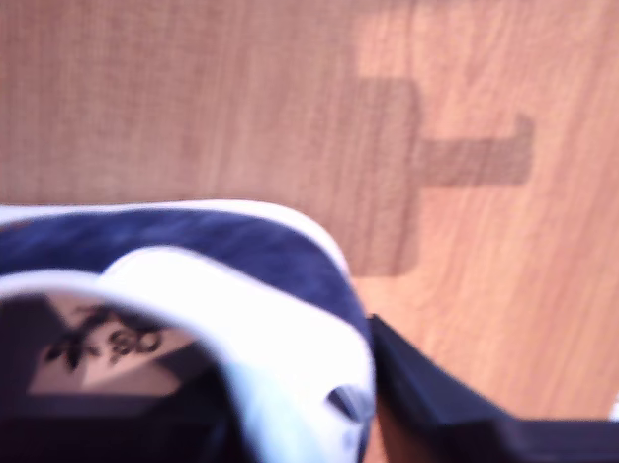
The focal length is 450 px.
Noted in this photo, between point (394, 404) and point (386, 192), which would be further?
point (386, 192)

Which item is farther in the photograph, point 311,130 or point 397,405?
point 311,130

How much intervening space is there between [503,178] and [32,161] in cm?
16.8

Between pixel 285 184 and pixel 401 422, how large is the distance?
0.09 meters

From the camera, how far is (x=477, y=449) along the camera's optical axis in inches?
2.46

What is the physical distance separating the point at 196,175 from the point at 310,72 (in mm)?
54

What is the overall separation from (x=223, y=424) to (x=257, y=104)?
0.362 ft

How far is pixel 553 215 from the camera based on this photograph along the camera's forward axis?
166 millimetres

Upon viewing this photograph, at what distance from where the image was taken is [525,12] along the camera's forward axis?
5.94 inches

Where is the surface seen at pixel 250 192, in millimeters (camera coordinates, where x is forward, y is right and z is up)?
(163, -21, 14)

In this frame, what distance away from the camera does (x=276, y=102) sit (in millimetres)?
157

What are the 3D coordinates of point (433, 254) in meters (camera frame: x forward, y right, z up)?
(0.168, 0.046, -0.009)

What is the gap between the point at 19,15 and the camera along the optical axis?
0.15 metres

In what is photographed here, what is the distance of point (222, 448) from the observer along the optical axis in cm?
7.8

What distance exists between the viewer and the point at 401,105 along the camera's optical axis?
15.7 cm

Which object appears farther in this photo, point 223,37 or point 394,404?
point 223,37

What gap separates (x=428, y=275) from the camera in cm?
16.9

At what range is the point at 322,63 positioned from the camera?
0.15 metres

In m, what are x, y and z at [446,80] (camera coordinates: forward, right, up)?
(0.155, 0.047, 0.052)

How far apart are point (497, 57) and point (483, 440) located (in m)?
0.13

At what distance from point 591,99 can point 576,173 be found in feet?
0.09
